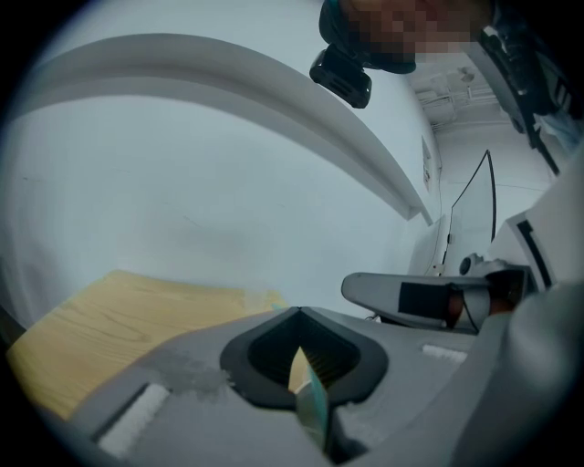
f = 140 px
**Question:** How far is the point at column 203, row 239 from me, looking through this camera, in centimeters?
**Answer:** Estimated at 38.9 cm.

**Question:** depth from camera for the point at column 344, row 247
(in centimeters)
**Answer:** Around 68.8 cm.

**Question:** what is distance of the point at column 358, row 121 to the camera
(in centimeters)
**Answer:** Roughly 43.4 cm.

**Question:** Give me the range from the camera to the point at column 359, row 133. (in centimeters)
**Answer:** Looks like 49.9 cm.

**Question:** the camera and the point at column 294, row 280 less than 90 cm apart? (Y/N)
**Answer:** Y

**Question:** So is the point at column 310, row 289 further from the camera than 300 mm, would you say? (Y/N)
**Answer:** Y

